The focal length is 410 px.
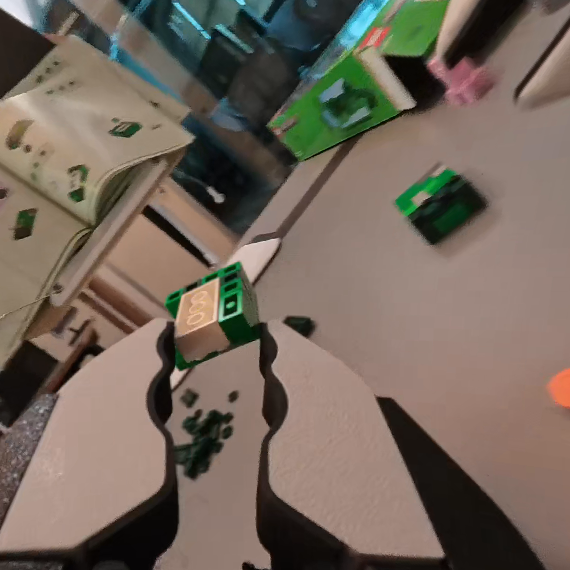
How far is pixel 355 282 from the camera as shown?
29.2 cm

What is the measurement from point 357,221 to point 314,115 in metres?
0.25

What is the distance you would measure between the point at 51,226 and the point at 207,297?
0.36m

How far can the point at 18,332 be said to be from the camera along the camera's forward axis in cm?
39.2

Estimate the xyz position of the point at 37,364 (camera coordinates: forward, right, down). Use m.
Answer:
(2.414, -1.673, 0.531)

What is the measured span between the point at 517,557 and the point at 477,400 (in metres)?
0.10

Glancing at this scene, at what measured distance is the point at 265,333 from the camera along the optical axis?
0.12 meters

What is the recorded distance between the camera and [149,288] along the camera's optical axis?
12.539ft

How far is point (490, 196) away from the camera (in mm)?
248

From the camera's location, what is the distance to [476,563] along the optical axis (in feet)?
0.20

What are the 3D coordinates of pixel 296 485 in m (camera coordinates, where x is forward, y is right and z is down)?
(0.069, 0.002, 0.036)

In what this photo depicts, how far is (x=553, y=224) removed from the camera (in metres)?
0.20

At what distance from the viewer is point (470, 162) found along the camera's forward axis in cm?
29.0

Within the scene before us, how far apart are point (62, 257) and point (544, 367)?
0.42m

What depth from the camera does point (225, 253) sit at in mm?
4073

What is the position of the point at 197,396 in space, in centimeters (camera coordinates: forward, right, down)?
(36.7, -8.7, 10.8)
